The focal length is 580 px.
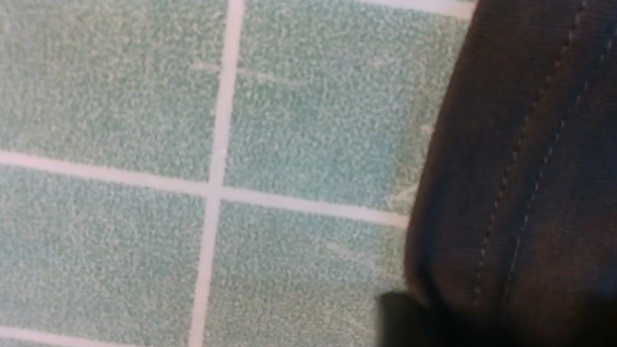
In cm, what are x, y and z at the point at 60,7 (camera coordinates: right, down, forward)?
(-4.2, -2.8, 10.0)

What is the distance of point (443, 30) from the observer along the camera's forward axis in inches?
3.99

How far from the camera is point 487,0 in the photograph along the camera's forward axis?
9.8 cm

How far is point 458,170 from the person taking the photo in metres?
0.106

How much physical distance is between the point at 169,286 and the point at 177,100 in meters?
0.040

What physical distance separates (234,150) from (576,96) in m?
0.061

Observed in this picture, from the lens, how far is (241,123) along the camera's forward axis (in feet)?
0.352

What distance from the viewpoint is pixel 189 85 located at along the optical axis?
0.105 metres

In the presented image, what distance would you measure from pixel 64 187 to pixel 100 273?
0.065 ft

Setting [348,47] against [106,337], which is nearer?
[348,47]

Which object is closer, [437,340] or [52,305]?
[437,340]

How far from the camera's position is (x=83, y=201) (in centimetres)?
11.3

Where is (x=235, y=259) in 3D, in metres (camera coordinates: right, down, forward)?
(-0.015, 0.018, 0.118)

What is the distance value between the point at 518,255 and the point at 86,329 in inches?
3.56

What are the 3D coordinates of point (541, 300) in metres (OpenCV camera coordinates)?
(0.044, 0.024, 0.108)

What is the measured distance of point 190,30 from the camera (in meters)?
0.101

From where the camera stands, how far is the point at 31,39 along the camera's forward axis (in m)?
0.102

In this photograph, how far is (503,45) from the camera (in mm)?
100

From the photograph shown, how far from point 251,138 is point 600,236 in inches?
2.61

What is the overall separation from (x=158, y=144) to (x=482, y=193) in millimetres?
61
